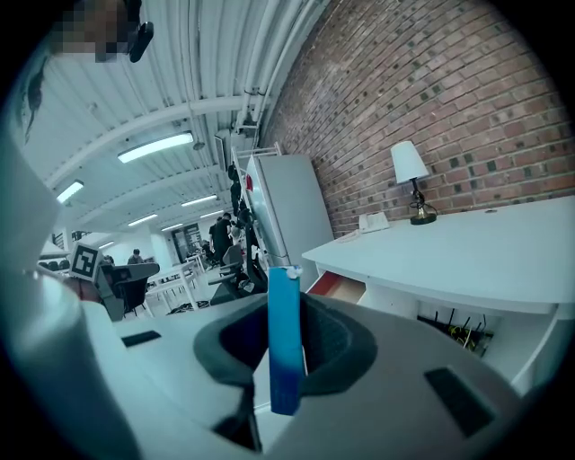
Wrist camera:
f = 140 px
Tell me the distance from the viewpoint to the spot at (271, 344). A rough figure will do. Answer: Looks like 0.08 meters.
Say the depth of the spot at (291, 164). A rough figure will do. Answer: 1.10 meters.
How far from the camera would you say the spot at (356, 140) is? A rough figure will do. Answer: 0.78 meters, roughly.
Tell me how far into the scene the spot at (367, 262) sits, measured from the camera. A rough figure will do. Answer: 0.37 meters or so.
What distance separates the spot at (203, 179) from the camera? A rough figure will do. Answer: 3.29 meters, roughly.
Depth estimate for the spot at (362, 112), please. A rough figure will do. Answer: Estimated at 0.65 meters.
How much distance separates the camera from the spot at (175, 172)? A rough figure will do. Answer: Its depth is about 2.60 meters.
